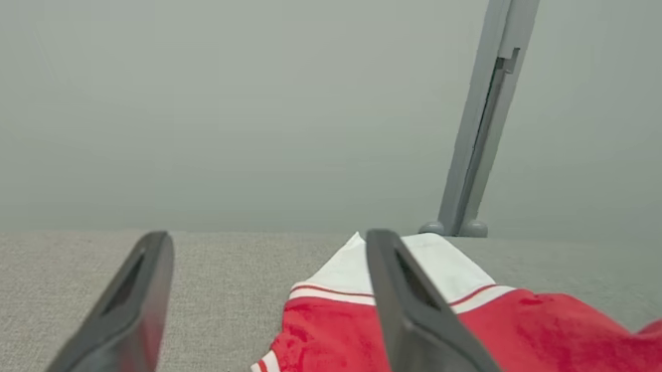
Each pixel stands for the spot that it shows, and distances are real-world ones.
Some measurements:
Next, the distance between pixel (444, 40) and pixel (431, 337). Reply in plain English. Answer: Around 64.6 centimetres.
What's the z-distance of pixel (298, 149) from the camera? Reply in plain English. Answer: 69.2 centimetres or so.
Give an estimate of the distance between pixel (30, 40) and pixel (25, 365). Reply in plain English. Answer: My estimate is 48.5 centimetres.
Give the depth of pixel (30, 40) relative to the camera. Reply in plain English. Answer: Depth: 58.1 centimetres.
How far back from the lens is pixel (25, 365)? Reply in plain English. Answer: I'd estimate 24.7 centimetres.
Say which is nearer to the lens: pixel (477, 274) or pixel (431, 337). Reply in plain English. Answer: Pixel (431, 337) is the nearer one.
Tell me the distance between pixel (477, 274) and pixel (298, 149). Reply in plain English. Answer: roughly 39.0 centimetres
